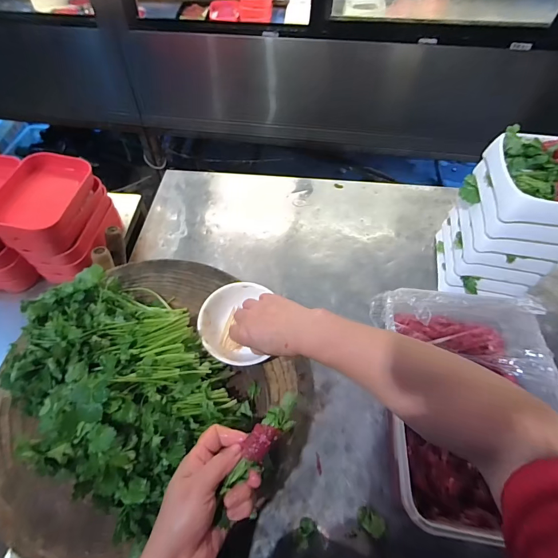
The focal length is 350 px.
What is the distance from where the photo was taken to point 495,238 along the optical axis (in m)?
0.54

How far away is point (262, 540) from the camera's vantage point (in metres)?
0.49

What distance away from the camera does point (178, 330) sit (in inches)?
19.04

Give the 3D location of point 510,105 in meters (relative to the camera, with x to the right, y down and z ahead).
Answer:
(0.941, -0.722, 1.462)

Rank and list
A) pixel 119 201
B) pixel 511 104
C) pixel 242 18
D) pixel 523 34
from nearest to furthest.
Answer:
pixel 119 201, pixel 523 34, pixel 242 18, pixel 511 104

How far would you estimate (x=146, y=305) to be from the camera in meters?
0.53

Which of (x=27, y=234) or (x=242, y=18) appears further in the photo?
(x=242, y=18)

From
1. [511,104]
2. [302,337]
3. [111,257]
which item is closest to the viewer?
[302,337]

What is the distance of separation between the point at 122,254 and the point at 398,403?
56.0cm

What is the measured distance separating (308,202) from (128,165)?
142.3 centimetres

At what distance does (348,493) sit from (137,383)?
33.6cm

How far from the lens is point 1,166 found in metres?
0.61

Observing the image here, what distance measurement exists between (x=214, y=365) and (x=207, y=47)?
1.45m

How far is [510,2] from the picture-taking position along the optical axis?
1299 mm

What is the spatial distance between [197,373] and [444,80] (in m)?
1.62

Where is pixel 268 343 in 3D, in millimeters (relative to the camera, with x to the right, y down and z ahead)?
(-15, 73, 415)

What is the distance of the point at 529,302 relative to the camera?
0.54 meters

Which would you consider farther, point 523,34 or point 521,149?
point 523,34

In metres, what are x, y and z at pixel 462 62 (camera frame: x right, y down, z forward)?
(0.732, -0.881, 1.410)

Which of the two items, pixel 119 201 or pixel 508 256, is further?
pixel 119 201

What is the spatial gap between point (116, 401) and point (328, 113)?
72.04 inches

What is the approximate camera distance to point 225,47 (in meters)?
1.45

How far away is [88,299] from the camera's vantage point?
0.47 metres
